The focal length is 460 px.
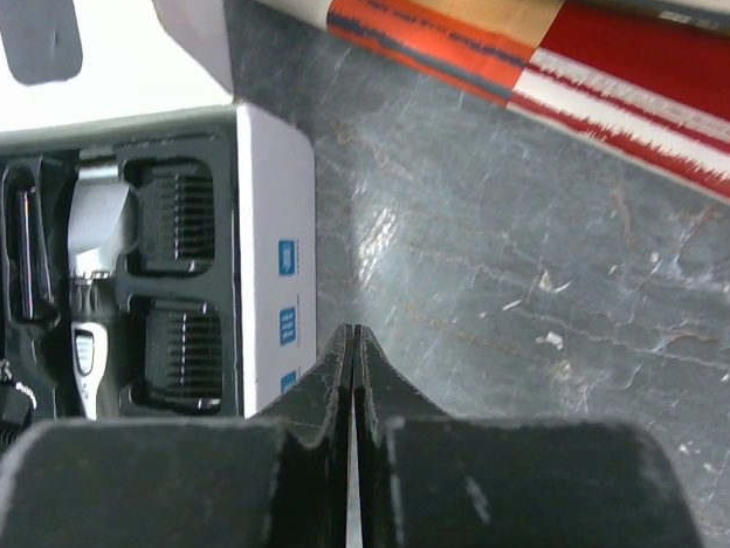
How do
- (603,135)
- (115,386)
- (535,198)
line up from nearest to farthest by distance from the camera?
(603,135) → (535,198) → (115,386)

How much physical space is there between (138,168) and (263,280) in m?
0.085

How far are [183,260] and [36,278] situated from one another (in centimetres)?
9.4

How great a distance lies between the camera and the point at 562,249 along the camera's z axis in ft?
0.641

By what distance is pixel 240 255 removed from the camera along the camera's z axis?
0.599ft

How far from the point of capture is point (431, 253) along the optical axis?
0.213 meters

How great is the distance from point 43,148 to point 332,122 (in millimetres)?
144

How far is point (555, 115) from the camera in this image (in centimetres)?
18.1

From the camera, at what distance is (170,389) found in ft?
0.684

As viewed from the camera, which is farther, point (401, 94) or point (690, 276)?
point (401, 94)

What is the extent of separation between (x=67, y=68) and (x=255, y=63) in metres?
0.086

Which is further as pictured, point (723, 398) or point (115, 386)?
point (115, 386)

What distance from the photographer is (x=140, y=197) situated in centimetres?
21.1

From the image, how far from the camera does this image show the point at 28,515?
30 mm

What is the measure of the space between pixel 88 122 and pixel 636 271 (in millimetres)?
244

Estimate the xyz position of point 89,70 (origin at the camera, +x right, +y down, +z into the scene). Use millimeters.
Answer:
(-117, -86, 191)

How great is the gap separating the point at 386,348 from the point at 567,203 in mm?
104

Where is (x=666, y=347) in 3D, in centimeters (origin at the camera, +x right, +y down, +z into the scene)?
(12.2, 3.0, 18.5)

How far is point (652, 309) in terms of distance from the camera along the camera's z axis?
0.186 m

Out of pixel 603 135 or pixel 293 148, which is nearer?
pixel 603 135

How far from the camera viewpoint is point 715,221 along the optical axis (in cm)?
17.7

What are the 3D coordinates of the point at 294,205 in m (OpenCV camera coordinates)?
(-0.032, -0.031, 0.206)

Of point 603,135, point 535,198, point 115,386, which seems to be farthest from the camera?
point 115,386
